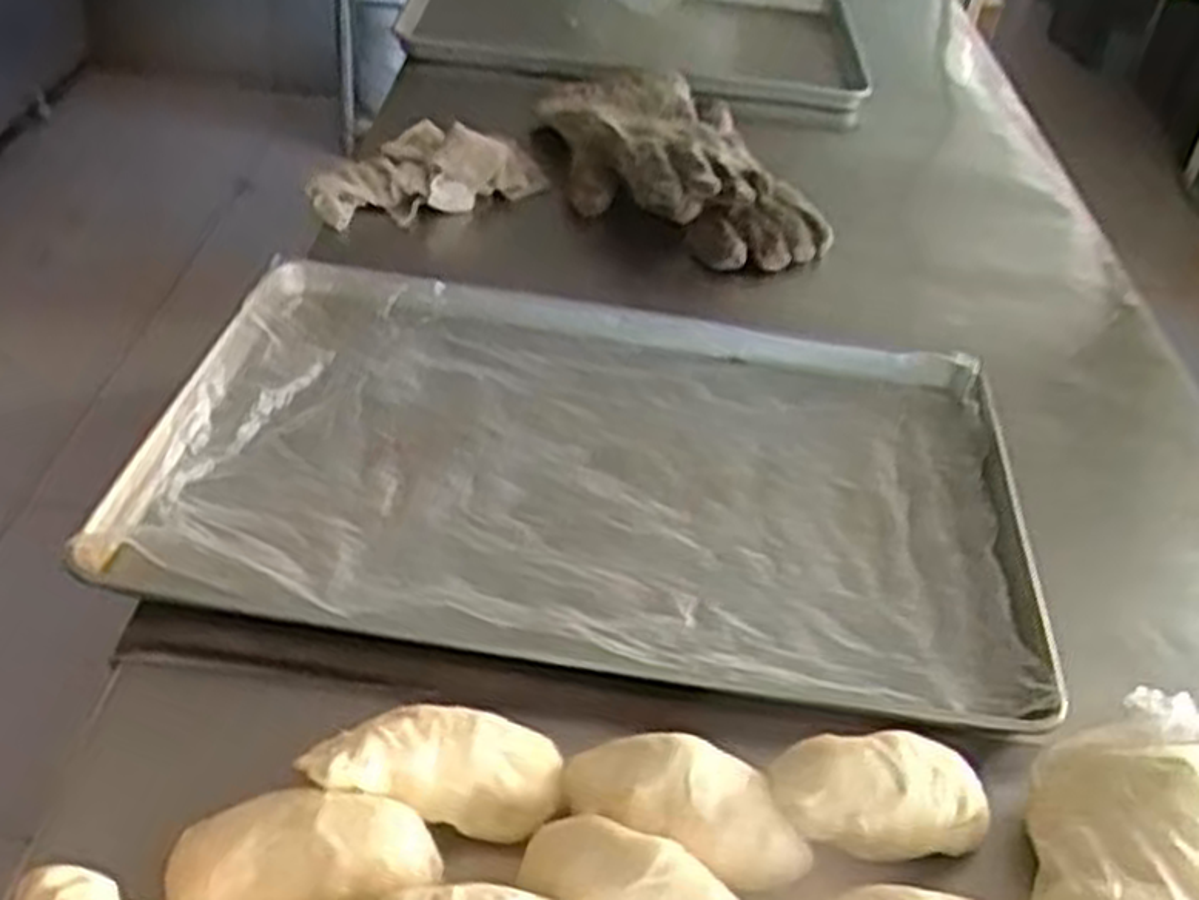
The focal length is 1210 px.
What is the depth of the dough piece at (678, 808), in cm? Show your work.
Edges: (570, 757), (810, 869)
True size ≈ 13.6 cm
Apparent size = √((810 − 570)² + (869 − 757)²) = 265 px
Distance = focal length × true size ÷ apparent size = 1210 × 13.6 ÷ 265 = 62.1 cm
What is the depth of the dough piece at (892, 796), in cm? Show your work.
Edges: (775, 801), (984, 790)
True size ≈ 10.9 cm
Apparent size = √((984 − 775)² + (801 − 790)²) = 209 px
Distance = focal length × true size ÷ apparent size = 1210 × 10.9 ÷ 209 = 63.1 cm
